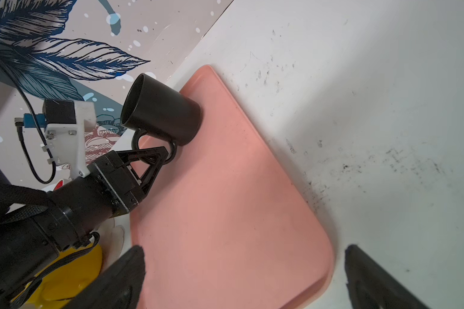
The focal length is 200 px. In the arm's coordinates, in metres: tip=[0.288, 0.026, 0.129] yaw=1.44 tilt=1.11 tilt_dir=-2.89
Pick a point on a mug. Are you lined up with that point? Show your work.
Mug: pixel (162, 114)
Spot straight below the gripper: (323, 257)
Error right in the image: about -0.175 m
Error up in the image: about 0.175 m
Image right, in the arm's axes = (cos(yaw), sin(yaw)) = (cos(1.44), sin(1.44)) = (0.130, 0.991)
Image up, in the arm's axes = (-sin(yaw), cos(yaw)) = (-0.991, 0.130)
Move = error right * image right + error up * image up = -0.175 * (0.130, 0.991) + 0.175 * (-0.991, 0.130) = (-0.196, -0.151) m
New position = tip + move = (0.288, 0.026) + (-0.196, -0.151) = (0.092, -0.125) m
Length of the move = sqrt((-0.196)^2 + (-0.151)^2) = 0.247 m
Lined up (within 0.02 m)? 0.247 >= 0.02, so no
